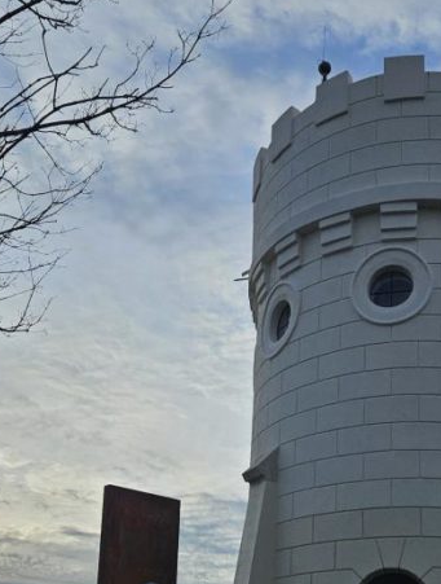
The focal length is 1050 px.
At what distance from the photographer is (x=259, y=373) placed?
62.2 feet

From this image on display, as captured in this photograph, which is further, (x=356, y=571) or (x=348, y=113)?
(x=348, y=113)

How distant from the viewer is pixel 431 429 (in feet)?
51.1

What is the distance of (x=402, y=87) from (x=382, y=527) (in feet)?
24.0

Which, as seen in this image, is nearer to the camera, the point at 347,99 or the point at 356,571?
the point at 356,571

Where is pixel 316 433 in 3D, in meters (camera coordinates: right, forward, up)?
(1.51, 16.43, -2.22)

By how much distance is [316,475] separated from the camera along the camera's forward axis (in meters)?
16.2

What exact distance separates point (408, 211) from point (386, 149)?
122 centimetres

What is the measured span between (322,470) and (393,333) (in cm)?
239

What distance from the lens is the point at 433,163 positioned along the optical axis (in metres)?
17.0

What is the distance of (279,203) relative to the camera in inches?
741

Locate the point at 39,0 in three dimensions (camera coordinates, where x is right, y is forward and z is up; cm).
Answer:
(-234, 1351, 375)

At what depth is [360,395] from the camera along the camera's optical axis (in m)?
16.1

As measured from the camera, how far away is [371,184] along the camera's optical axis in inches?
676

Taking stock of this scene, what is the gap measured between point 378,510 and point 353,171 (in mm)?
5628

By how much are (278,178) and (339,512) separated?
21.1 feet

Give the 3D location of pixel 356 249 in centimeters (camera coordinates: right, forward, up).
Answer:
(222, 1708, 70)

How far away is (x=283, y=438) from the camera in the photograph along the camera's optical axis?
672 inches

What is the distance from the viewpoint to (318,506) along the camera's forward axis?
16.0 metres

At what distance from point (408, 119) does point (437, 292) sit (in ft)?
10.1
